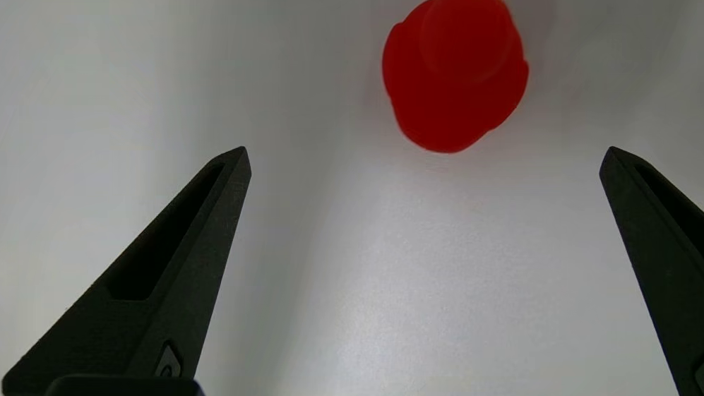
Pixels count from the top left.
| estimated 3D distance, pixel [499, 158] to pixel [642, 88] | 2.3 inches |
| pixel [121, 164] range from camera | 7.8 inches |
| pixel [433, 184] depth | 7.1 inches |
| pixel [203, 133] → pixel [673, 346] length | 6.8 inches |
| true distance pixel [489, 184] to pixel [433, 184] | 0.9 inches |
